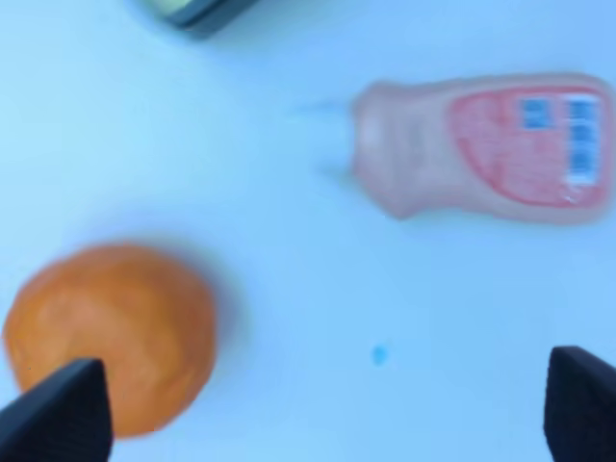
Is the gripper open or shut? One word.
Open

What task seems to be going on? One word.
Picking

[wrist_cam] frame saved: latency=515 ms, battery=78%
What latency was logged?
515 ms

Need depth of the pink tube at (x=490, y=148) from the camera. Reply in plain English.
About 20.9 cm.

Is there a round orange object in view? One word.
Yes

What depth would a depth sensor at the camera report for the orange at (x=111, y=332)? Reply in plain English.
The camera is 18.8 cm from the orange at (x=111, y=332).

